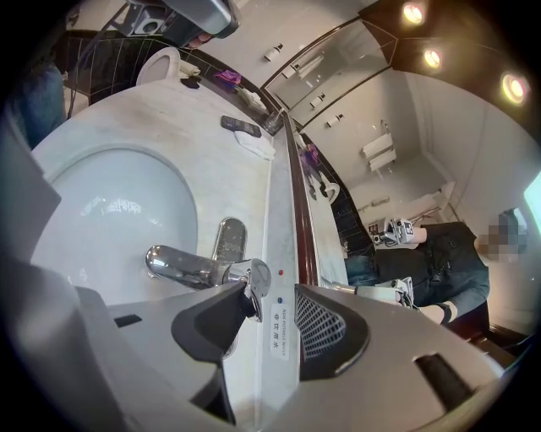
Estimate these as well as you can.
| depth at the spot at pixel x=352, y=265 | 63.1 cm |
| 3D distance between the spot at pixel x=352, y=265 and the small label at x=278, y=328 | 64.2 cm |
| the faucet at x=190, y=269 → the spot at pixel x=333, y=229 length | 81.9 cm |
